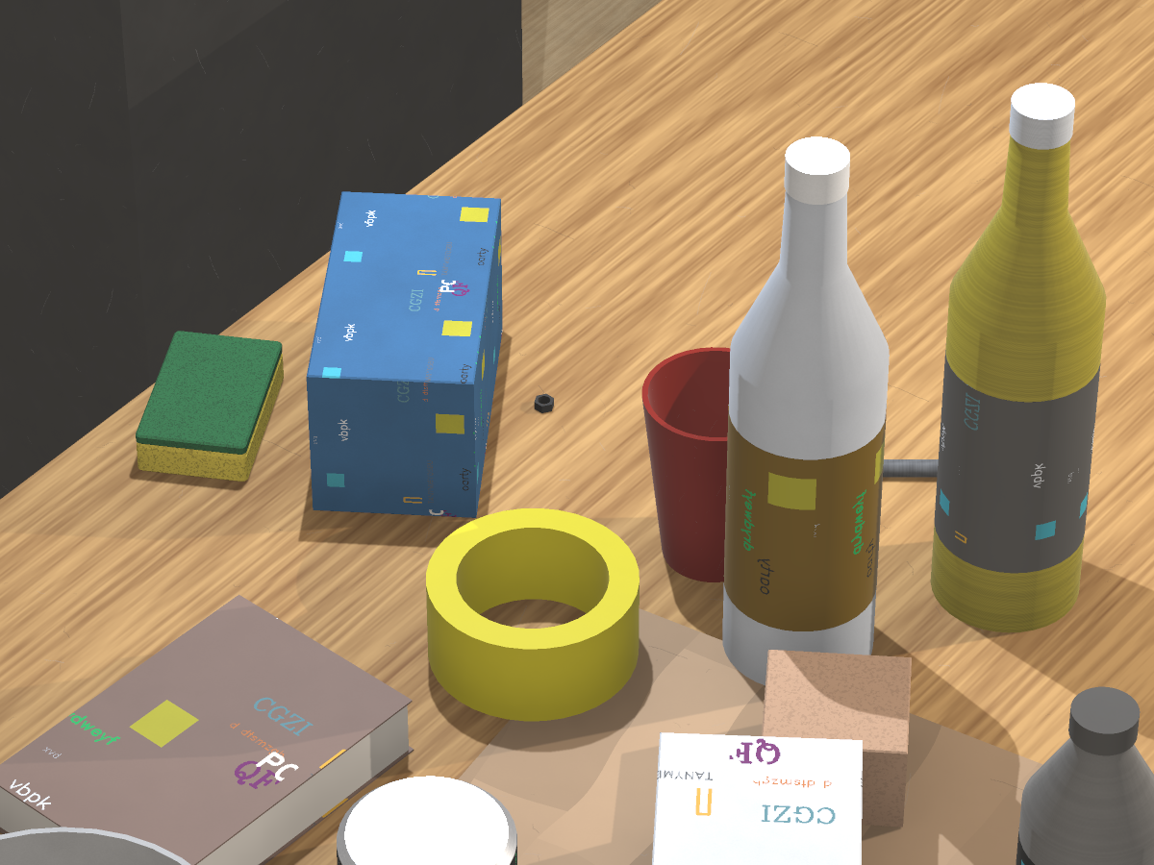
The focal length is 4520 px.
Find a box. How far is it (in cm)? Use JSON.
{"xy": [847, 713], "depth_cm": 216.1}
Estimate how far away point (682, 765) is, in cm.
211.2
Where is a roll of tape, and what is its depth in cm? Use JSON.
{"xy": [533, 656], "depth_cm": 220.3}
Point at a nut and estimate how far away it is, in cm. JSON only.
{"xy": [543, 403], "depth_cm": 242.4}
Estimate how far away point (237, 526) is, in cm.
234.6
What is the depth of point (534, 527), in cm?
227.0
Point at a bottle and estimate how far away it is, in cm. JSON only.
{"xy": [805, 437], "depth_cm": 214.3}
